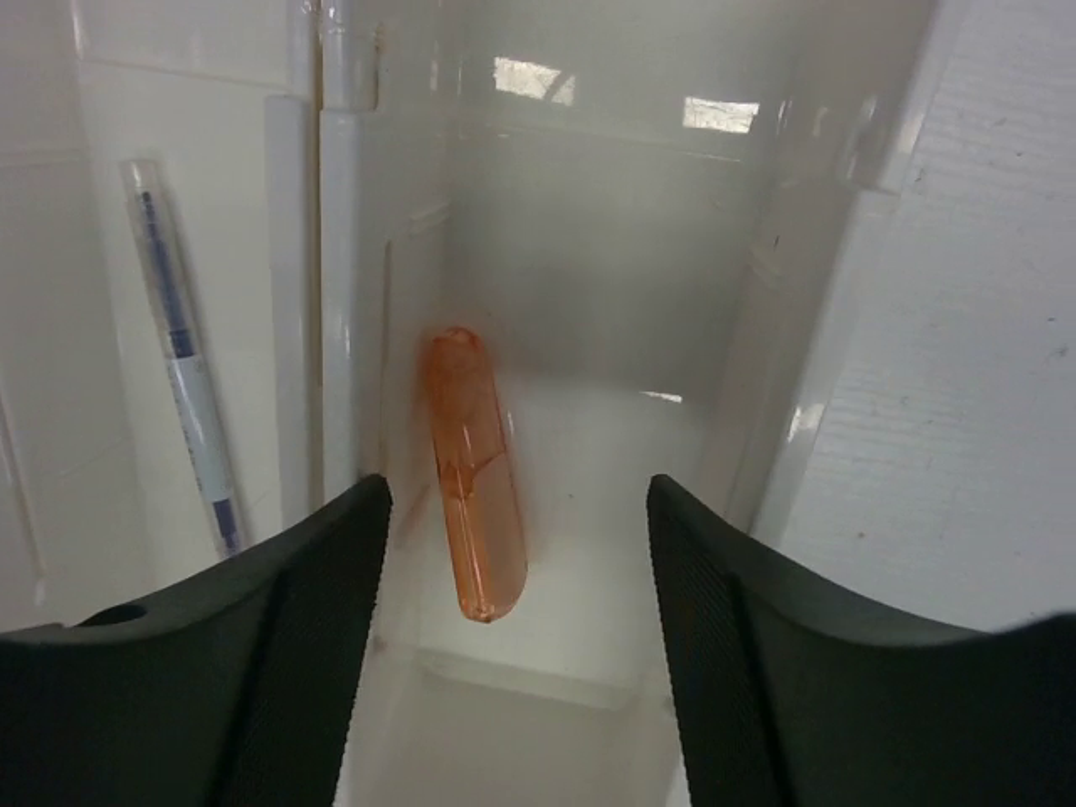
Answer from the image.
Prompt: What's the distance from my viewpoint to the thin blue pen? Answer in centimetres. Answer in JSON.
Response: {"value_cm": 20.4}

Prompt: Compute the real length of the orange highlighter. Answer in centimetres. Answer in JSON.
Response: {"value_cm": 8.3}

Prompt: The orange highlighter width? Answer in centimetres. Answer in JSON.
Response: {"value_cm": 2.2}

